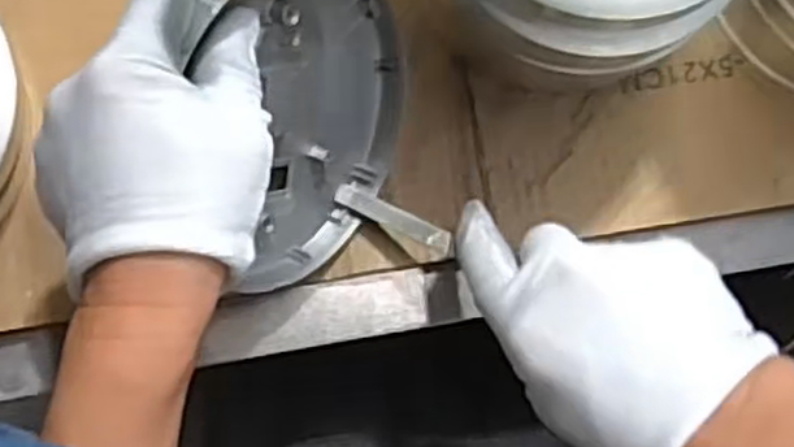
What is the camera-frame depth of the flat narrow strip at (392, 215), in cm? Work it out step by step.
Opposite edges: (335, 192), (452, 254)
Physical size parallel to the image plane: about 5.8 cm
Size in pixels = sqrt((452 - 335)^2 + (254 - 192)^2) = 132 px
Focal length: about 970 px
Distance = focal length * physical size / size in pixels = 970 * 5.8 / 132 = 42.6 cm
